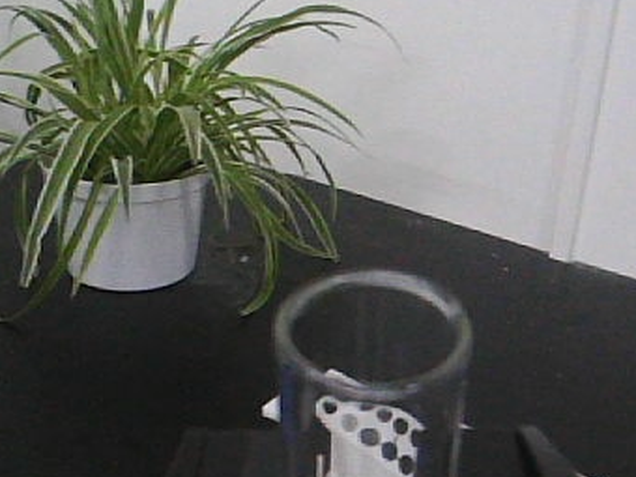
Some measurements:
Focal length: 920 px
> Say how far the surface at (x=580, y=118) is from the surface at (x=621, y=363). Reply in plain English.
Estimated: 32.3 centimetres.
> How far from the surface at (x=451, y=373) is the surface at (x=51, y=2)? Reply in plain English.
Estimated: 135.7 centimetres.
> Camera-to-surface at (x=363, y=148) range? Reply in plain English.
Roughly 130.4 centimetres.
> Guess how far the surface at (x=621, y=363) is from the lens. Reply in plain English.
About 92.6 centimetres from the camera.
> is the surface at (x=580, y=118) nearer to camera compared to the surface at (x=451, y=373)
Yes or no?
No
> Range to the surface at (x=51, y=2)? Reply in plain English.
Looks like 134.1 centimetres.
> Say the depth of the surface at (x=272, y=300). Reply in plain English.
100.4 centimetres from the camera.
